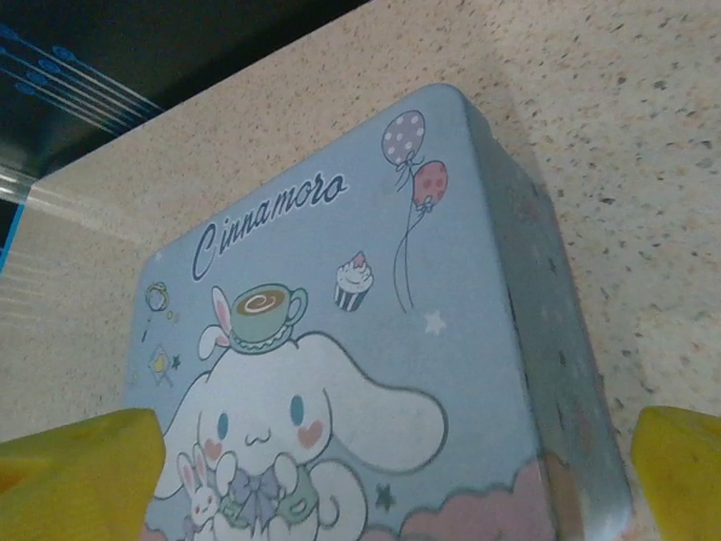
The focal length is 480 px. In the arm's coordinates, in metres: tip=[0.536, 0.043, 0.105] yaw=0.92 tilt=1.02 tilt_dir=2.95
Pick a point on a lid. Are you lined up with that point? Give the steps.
Lid: at (364, 361)
Where the gripper would land, going straight down: (436, 434)
Gap right in the picture ~ -0.020 m
Gap up in the picture ~ 0.018 m
Picture right, in the arm's axes = (cos(yaw), sin(yaw)) = (cos(0.92), sin(0.92)) = (0.606, 0.796)
Picture up, in the arm's axes = (-sin(yaw), cos(yaw)) = (-0.796, 0.606)
Move = gap right * picture right + gap up * picture up = -0.020 * (0.606, 0.796) + 0.018 * (-0.796, 0.606) = (-0.026, -0.005) m
Target = tip + move = (0.536, 0.043) + (-0.026, -0.005) = (0.510, 0.038) m
Length of the move = sqrt((-0.026)**2 + (-0.005)**2) = 0.026 m
Lined up (within 0.02 m)? 0.026 >= 0.02, so no
